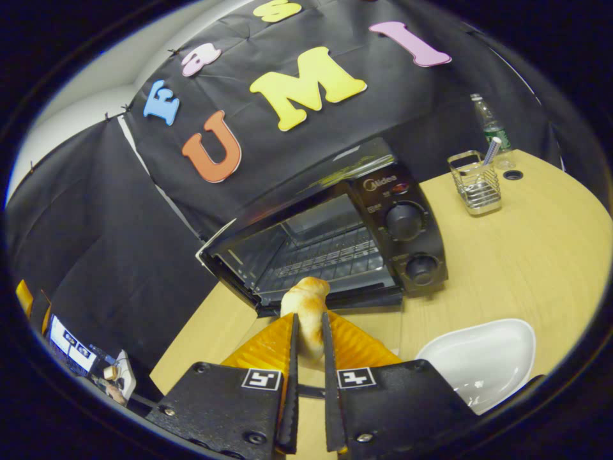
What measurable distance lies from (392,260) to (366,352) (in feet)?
0.512

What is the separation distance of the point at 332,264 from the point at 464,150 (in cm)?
59.0

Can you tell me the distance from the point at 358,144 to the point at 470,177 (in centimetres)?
39.3

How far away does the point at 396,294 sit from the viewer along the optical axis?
24.2 cm

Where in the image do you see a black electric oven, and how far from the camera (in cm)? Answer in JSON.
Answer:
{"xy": [332, 246], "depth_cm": 39.5}

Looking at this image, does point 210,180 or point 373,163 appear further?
point 210,180

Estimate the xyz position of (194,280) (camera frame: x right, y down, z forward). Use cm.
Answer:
(-61.9, 31.5, 97.8)

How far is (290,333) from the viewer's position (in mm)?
112

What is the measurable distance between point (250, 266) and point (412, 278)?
25.8 cm

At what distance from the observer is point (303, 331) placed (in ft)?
0.409

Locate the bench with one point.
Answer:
[523,255]

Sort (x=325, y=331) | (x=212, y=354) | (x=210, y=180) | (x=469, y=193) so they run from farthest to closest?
(x=210, y=180) > (x=212, y=354) > (x=469, y=193) > (x=325, y=331)

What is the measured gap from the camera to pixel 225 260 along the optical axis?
1.019ft

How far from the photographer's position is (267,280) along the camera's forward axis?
35.5 cm

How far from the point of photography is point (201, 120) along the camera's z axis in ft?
2.286

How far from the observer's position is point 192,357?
0.409 meters

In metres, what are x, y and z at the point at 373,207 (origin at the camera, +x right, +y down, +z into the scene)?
(0.063, -0.024, 0.186)

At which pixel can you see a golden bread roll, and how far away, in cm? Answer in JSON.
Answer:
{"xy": [305, 306], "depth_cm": 14.6}

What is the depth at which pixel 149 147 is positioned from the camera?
0.835 metres
